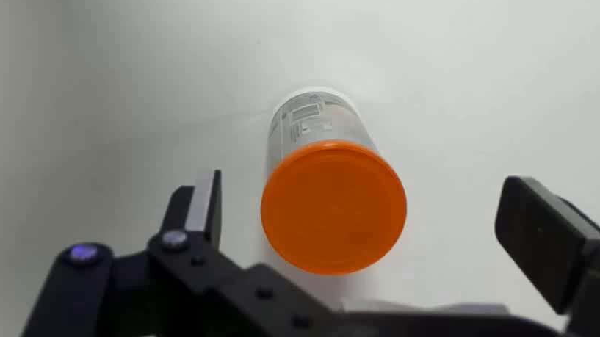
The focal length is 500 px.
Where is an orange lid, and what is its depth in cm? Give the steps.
Pixel: (333, 211)
Opposite edges: (261, 207), (405, 207)
Span in pixels = 405 - 261 = 144 px
True span ~ 7.6 cm
Distance = focal length * true span / span in pixels = 500 * 7.6 / 144 = 26.4 cm
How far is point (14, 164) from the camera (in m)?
0.419
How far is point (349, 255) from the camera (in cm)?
27.7
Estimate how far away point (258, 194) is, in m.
0.410
